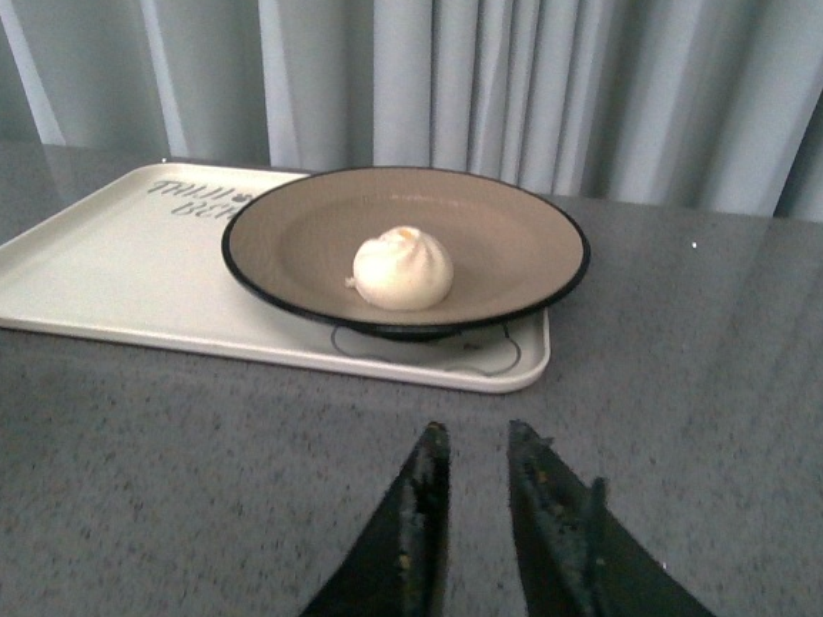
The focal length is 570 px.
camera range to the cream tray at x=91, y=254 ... 43.9 cm
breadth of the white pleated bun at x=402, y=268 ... 5.8 cm
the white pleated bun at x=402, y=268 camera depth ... 32.6 cm
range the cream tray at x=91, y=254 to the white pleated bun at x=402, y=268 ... 27.1 cm
